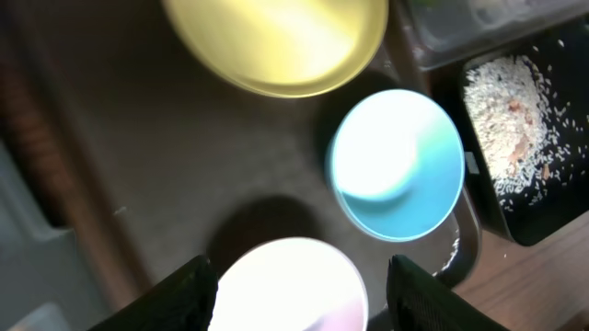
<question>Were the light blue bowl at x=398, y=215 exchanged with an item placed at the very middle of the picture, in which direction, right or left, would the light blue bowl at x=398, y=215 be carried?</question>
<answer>left</answer>
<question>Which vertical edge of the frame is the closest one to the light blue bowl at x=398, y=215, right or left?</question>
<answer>right</answer>
